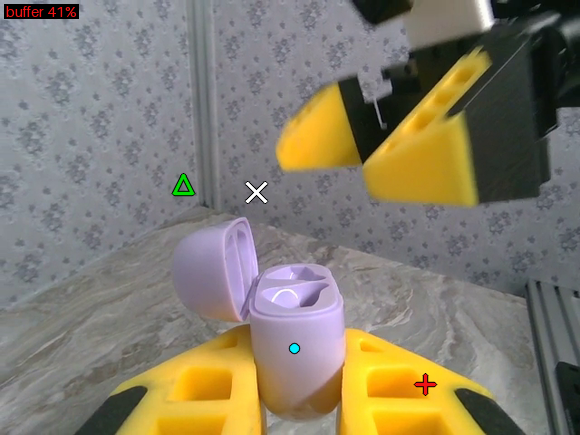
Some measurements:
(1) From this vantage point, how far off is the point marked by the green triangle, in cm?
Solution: 84 cm
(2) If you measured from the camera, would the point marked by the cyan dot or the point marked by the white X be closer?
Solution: the point marked by the cyan dot
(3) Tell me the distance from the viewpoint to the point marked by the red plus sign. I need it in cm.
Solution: 6 cm
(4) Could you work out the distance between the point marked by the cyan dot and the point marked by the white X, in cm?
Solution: 81 cm
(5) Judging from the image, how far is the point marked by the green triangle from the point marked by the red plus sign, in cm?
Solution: 84 cm
